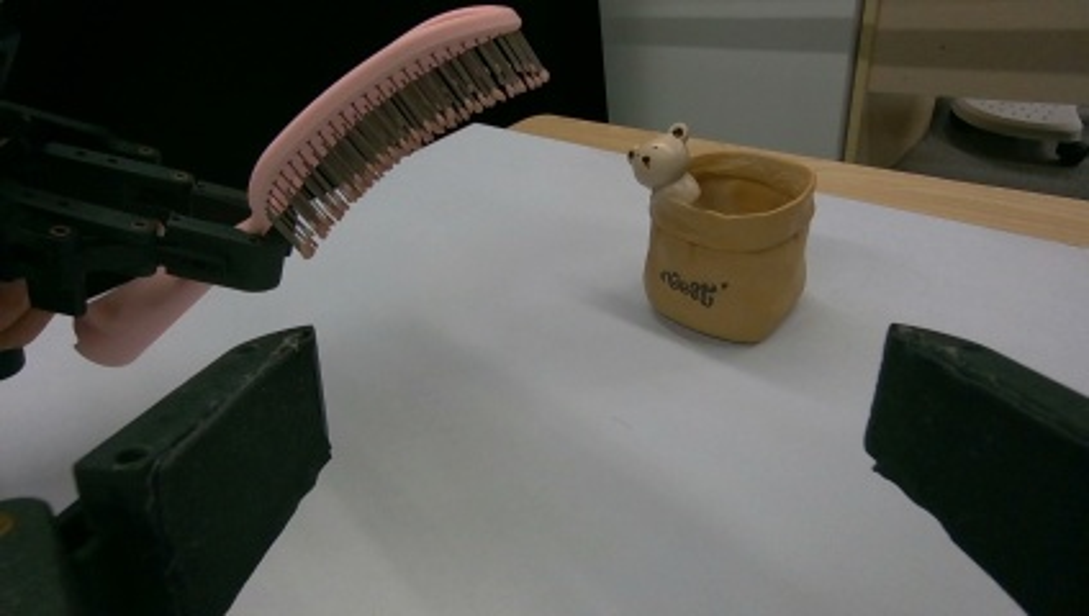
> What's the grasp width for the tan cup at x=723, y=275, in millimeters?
74 millimeters
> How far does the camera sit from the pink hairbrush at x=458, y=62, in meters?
0.185 meters
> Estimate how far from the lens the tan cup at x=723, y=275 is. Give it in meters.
0.267 meters
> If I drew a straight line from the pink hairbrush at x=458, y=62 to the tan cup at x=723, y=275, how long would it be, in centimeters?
15.5 centimeters
